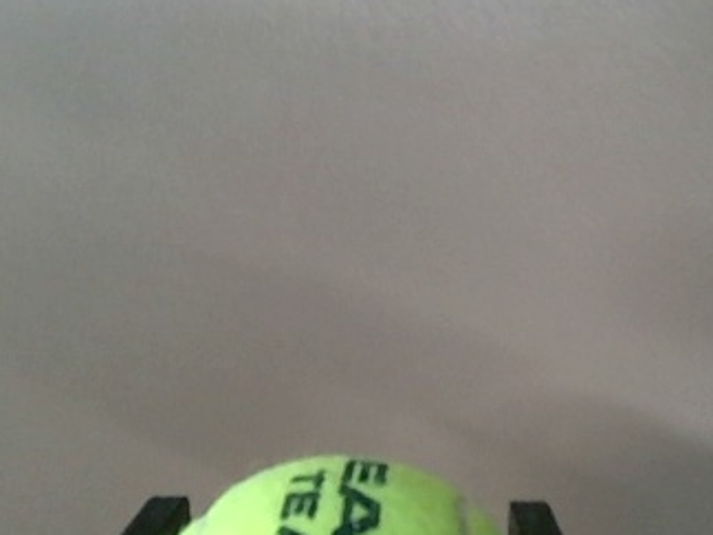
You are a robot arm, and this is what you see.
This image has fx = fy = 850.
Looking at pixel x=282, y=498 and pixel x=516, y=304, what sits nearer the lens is pixel x=282, y=498.
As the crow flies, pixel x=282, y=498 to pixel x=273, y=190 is 0.126 meters.
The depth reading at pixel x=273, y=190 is 0.244 meters.
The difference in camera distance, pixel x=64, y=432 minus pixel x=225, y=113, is 0.045 meters.
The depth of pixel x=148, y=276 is 0.266 meters.
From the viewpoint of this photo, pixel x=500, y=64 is 0.212 meters away.
